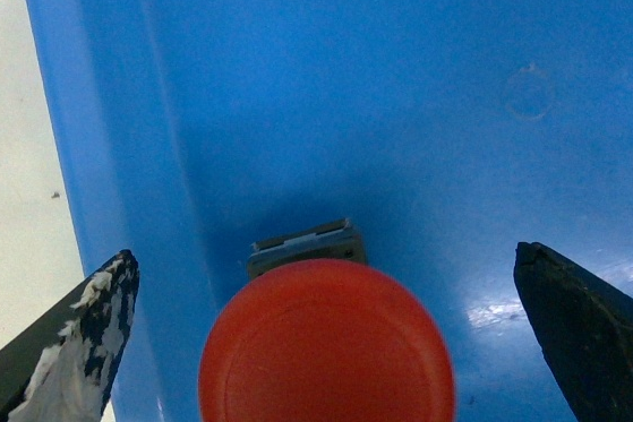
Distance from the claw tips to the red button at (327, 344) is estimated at 3 cm.
